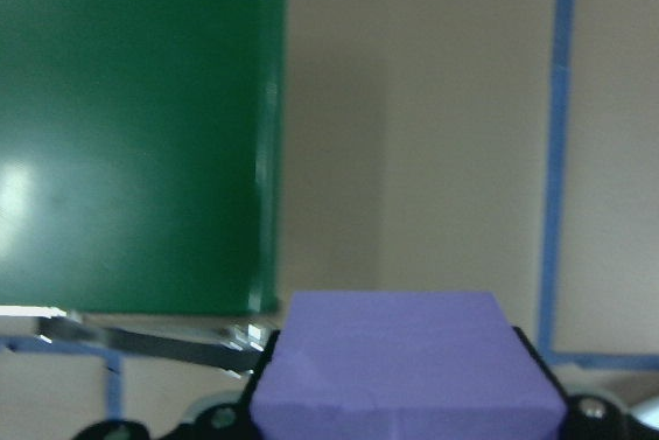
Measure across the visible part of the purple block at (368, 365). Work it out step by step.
True size ≈ 6.2 cm
Edge pixels: (268, 365), (537, 365)
Apparent size = 537 − 268 = 269 px
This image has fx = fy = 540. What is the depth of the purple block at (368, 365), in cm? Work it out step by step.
Depth = focal length × true size ÷ apparent size = 540 × 6.2 ÷ 269 = 12.4 cm
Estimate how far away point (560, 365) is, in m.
0.304
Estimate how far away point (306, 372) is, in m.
0.122
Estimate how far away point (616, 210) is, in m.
0.295
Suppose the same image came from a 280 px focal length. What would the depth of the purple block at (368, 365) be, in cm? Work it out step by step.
Depth = focal length × true size ÷ apparent size = 280 × 6.2 ÷ 269 = 6.5 cm
